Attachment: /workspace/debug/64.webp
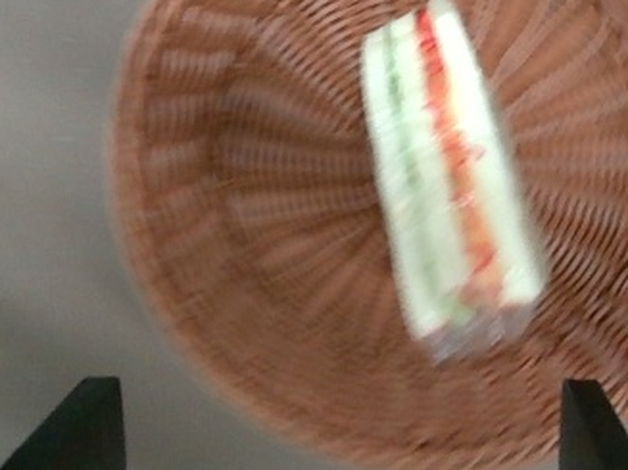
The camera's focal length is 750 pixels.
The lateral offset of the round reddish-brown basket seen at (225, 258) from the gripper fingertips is 7.8 cm left.
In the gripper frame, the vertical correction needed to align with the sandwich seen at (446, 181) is 2.1 cm up.
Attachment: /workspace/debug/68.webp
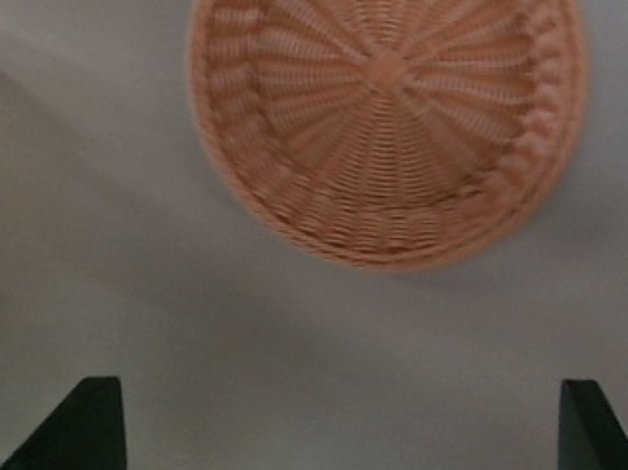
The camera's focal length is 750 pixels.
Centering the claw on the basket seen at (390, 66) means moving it 0.5 cm right and 4.9 cm up.
